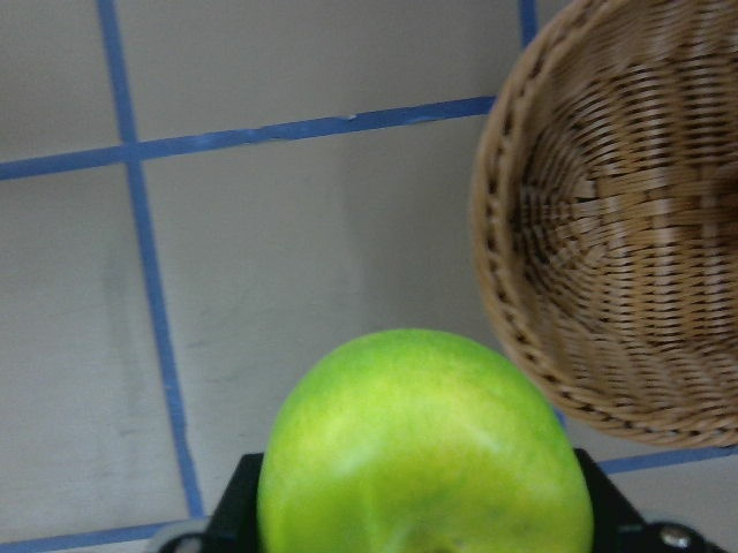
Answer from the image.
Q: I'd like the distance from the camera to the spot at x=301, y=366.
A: 33.4 centimeters
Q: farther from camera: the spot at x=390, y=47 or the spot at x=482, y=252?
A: the spot at x=390, y=47
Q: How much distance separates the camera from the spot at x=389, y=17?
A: 30.4 centimeters
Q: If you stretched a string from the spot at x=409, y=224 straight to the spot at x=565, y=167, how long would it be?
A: 9.5 centimeters
